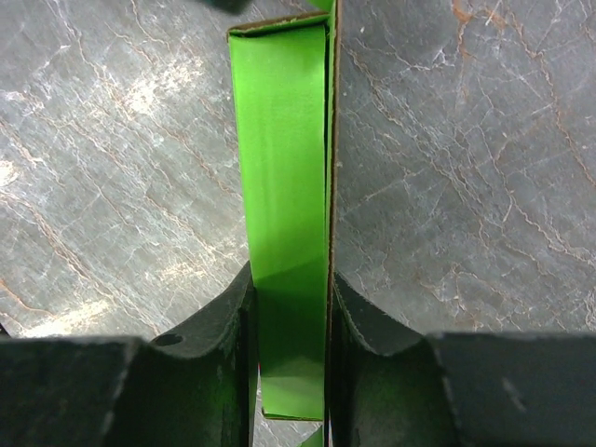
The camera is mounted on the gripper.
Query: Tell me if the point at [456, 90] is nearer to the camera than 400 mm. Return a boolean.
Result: true
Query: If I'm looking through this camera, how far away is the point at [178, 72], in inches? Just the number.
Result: 6.8
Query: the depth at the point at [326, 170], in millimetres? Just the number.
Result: 91
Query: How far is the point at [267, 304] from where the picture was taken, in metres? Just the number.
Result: 0.112
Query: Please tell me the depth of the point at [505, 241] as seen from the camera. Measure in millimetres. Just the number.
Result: 194
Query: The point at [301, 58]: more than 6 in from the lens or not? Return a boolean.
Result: false
